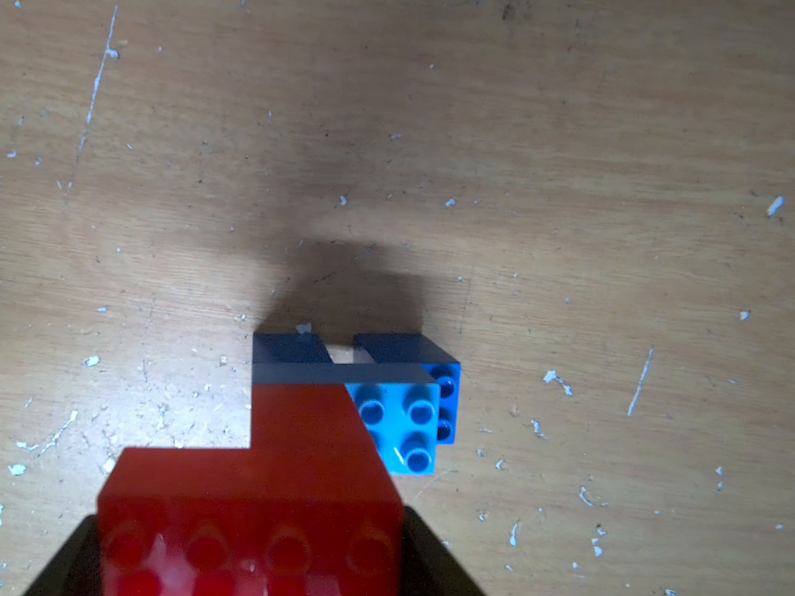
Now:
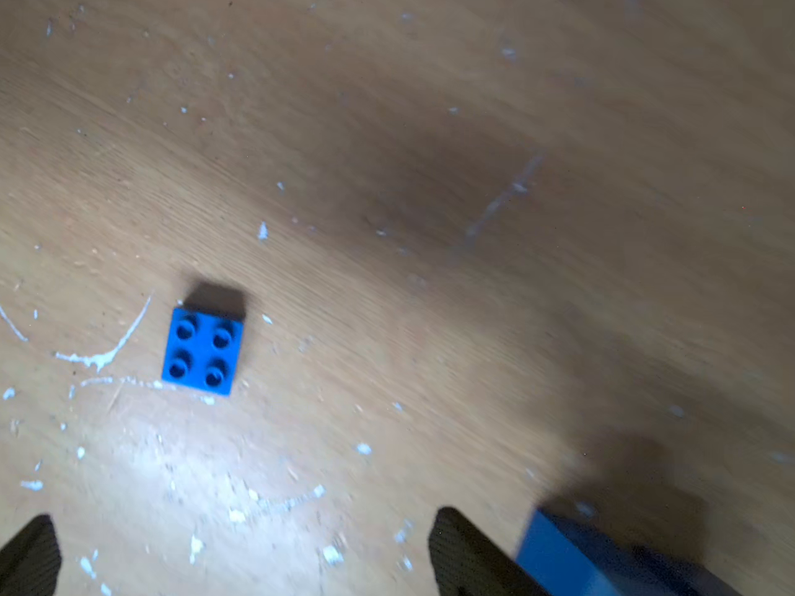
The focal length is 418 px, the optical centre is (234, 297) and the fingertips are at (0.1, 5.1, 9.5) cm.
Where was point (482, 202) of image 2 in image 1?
[87, 82]
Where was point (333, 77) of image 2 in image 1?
out of view
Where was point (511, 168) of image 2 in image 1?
[98, 38]
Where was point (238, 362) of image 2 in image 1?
out of view
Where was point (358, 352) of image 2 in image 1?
[45, 275]
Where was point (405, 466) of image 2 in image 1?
[135, 360]
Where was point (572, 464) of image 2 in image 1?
[276, 292]
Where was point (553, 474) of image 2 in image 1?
[263, 308]
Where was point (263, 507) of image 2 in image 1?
[36, 451]
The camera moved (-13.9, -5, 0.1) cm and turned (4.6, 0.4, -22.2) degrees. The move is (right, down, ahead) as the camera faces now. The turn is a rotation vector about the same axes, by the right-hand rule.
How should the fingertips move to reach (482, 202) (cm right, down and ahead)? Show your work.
Same point in image 1: (87, 82)
Lens distortion: small
Corrected for the turn = (87, 82) rotated by (-4.6, -0.4, 22.2) degrees = (172, 84)
Parallax in x = 172 - 482 = -310 px
Pixels from centre = 172 - 234 = -62 px
Depth = (focal length * move right - pixels from centre * move ahead) / parallax = (418 * (-13.9) - (-62) * 0.1) / (-310) = (-5810.2 - (-6.2)) / (-310) = -5804 / (-310) = 18.7 cm
Right of the camera ~ 11.1 cm
Down from the camera ~ -4.0 cm
Offset = (right, down, depth) - fingertips = (11.1, -4.0, 18.7) - (0.1, 5.1, 9.5) = (11.0, -9.1, 9.2) cm
Between the fingers? no
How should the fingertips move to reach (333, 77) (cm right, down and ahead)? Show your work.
Same point in image 1: out of view, so can't triangulate
Depth by eye ~ 18.4 cm
Right of the camera ~ 4.3 cm
Down from the camera ~ -9.1 cm
Offset = (right, down, depth) - fingertips = (4.3, -9.1, 18.4) - (0.1, 5.1, 9.5) = (4.2, -14.2, 8.9) cm
Between the fingers? no
